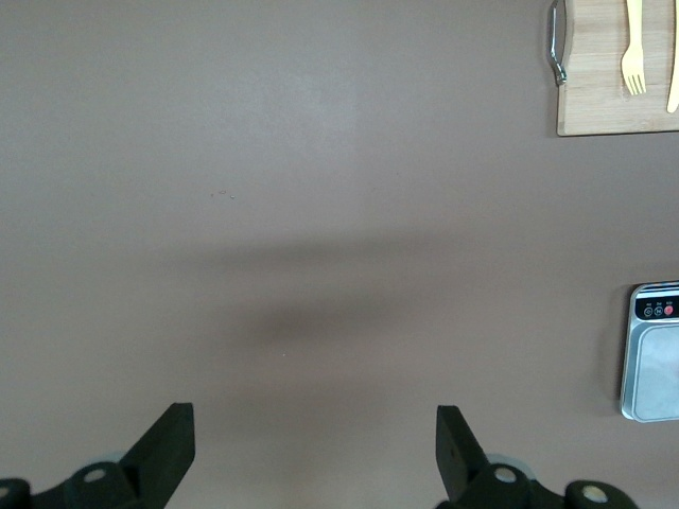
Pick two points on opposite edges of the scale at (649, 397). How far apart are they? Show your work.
Physical span ≈ 19.8 cm
Edge pixels: (649, 283), (649, 421)
Span in the image = 421 - 283 = 138 px
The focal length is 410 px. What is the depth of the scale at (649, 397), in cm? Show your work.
Distance from the camera = focal length · physical span / span in the image = 410 · 19.8 / 138 = 58.8 cm
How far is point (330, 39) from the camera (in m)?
0.465
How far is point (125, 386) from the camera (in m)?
0.539
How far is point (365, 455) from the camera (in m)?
0.590
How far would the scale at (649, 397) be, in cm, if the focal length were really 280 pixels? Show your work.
Distance from the camera = focal length · physical span / span in the image = 280 · 19.8 / 138 = 40.2 cm
